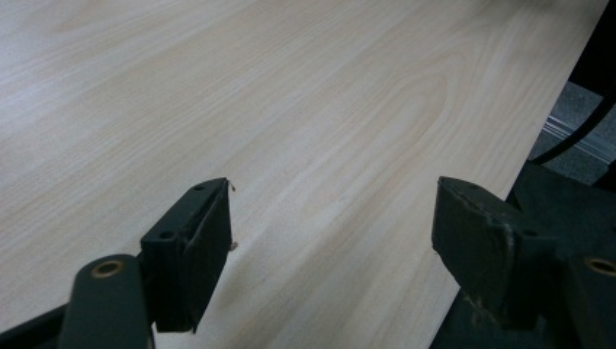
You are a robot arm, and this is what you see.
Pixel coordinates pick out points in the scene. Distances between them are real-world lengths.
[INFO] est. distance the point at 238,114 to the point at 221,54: 2 inches
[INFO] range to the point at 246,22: 8 inches
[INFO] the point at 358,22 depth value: 8 inches
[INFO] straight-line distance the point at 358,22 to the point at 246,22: 3 inches
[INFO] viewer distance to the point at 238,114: 6 inches
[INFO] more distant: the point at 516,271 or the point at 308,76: The point at 308,76
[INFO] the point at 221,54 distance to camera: 7 inches
